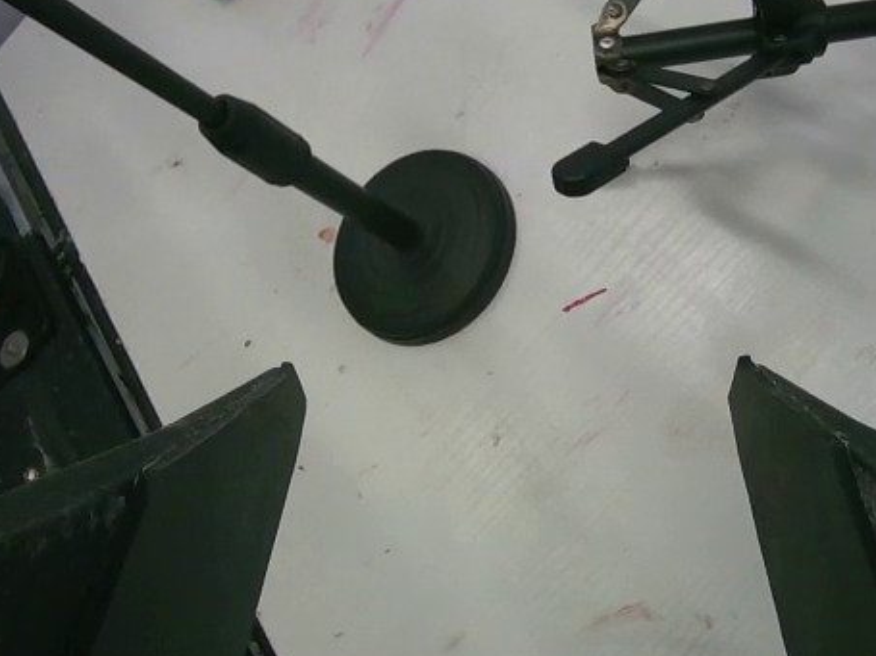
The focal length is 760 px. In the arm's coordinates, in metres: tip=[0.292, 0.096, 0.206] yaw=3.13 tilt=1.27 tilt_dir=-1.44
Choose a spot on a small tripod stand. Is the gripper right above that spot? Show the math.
Small tripod stand: at (792, 29)
Going straight down, the gripper lands at: (720, 485)
Gap right in the image ~ 0.058 m
Gap up in the image ~ 0.149 m
Image right, in the arm's axes = (cos(yaw), sin(yaw)) = (cos(3.13), sin(3.13)) = (-1.000, 0.012)
Image up, in the arm's axes = (-sin(yaw), cos(yaw)) = (-0.012, -1.000)
Move = gap right * image right + gap up * image up = 0.058 * (-1.000, 0.012) + 0.149 * (-0.012, -1.000) = (-0.060, -0.148) m
Goal = tip + move = (0.292, 0.096) + (-0.060, -0.148) = (0.232, -0.052) m
Distance to move = sqrt((-0.060)**2 + (-0.148)**2) = 0.160 m
Lined up (within 0.02 m)? 0.160 >= 0.02, so no
